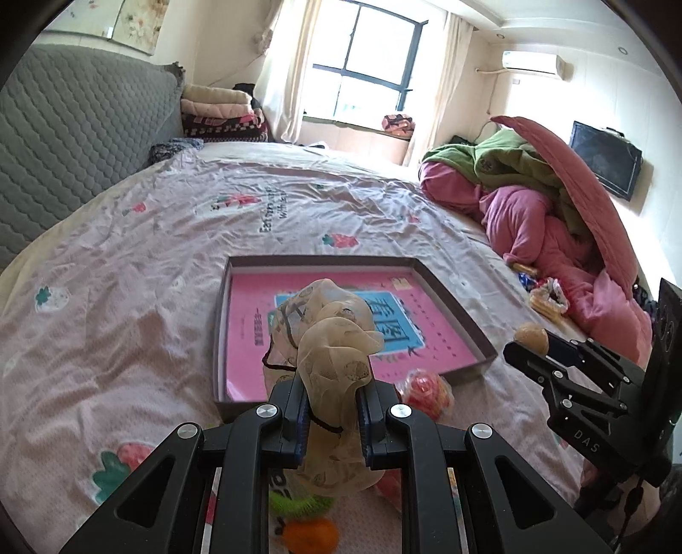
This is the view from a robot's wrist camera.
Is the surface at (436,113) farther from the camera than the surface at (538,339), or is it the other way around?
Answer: the surface at (436,113)
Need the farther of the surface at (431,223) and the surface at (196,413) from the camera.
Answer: the surface at (431,223)
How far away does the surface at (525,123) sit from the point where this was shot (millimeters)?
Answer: around 532mm
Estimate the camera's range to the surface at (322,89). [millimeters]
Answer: around 2625mm
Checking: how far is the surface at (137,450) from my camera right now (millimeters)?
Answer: around 133mm
